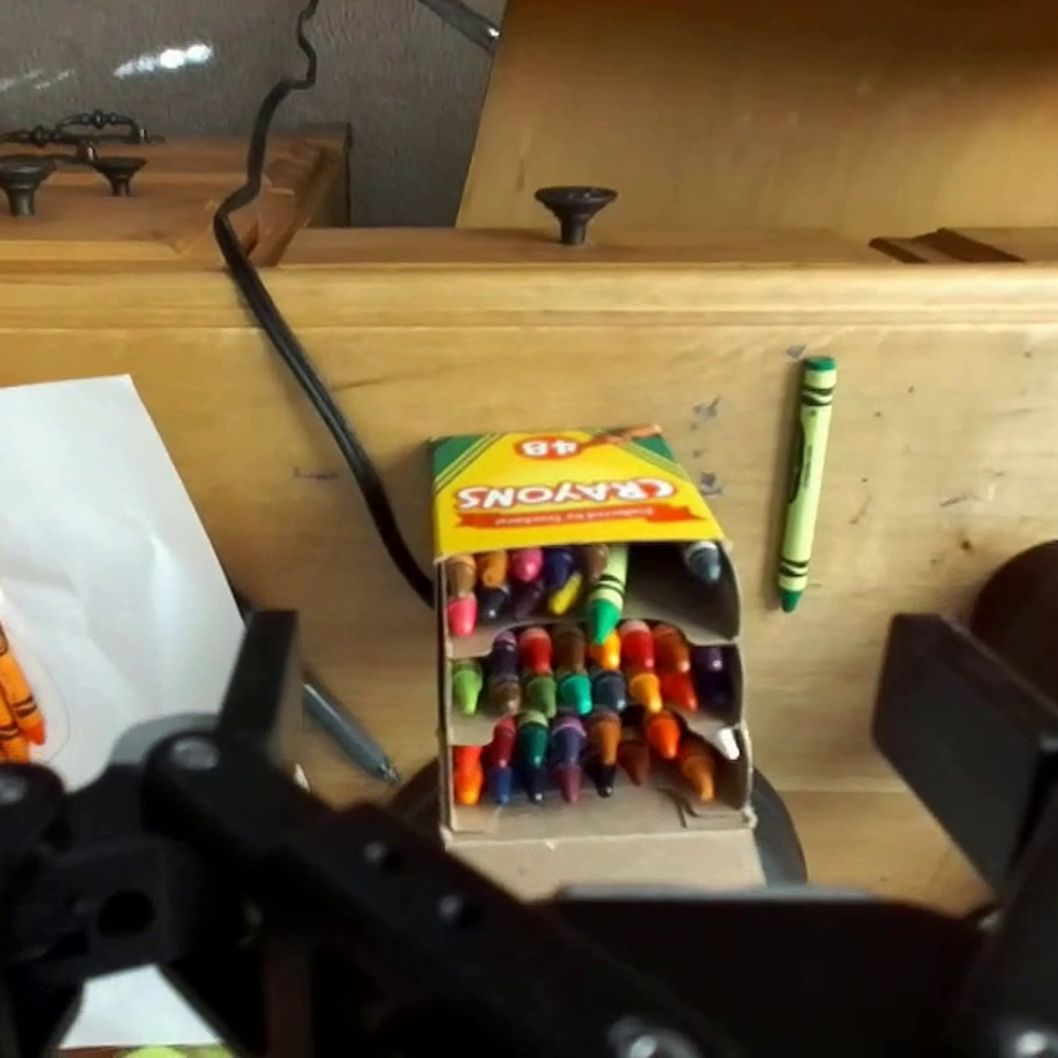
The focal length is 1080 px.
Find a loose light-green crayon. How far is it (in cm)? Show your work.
Pixel: (807, 484)
Edge pixels: (787, 612), (821, 355)
Size in the image = sqrt((821 - 787)**2 + (612 - 355)**2) = 259 px
Real size ~ 8.9 cm
Distance from the camera = focal length * real size / size in the image = 1080 * 8.9 / 259 = 37.1 cm
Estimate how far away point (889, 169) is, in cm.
65.1
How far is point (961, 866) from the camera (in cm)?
42.2
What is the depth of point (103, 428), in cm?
31.6
